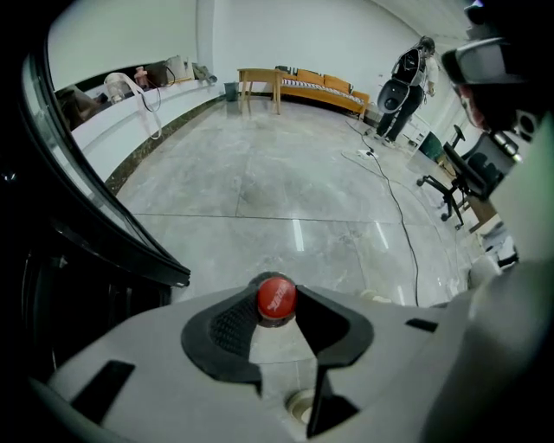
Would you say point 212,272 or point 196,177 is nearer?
point 212,272

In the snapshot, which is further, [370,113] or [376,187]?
[370,113]

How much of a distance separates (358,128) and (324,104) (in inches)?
44.71

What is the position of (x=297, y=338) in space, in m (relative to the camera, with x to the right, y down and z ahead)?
(0.048, 0.287, 0.252)

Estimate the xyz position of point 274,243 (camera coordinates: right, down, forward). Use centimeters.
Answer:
(-0.9, 6.9, 38.8)

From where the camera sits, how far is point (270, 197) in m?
0.49

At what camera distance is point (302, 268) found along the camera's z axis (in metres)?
0.35

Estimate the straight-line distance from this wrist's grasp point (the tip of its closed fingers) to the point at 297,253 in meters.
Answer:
0.28

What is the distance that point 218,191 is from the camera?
47.6 centimetres

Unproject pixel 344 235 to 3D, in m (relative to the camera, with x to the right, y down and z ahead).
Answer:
(0.235, 0.054, 0.434)

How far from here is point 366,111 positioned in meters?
1.84

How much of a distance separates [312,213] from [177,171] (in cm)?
65.0

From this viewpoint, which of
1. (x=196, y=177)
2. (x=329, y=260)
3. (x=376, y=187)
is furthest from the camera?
(x=376, y=187)

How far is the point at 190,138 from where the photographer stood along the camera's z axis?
74.2 cm

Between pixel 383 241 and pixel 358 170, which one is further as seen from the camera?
pixel 358 170

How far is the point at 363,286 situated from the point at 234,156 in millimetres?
788

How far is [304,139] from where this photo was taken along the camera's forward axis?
0.86 m

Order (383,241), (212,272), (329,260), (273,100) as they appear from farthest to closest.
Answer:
(273,100), (383,241), (329,260), (212,272)

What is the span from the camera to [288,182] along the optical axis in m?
0.55

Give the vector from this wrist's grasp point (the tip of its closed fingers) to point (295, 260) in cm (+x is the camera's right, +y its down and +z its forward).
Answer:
(4.3, 6.3, 25.6)

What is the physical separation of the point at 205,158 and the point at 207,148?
126mm

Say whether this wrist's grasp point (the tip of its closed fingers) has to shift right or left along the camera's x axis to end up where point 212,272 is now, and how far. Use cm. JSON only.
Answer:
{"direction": "left", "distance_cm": 18.3}

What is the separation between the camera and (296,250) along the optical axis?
15.12 inches

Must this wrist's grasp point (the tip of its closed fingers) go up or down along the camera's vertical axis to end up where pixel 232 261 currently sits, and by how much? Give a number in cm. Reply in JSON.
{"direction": "down", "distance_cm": 6.0}

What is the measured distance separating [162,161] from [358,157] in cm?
131.2

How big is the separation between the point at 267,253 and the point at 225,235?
0.449ft

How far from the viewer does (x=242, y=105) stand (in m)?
1.19
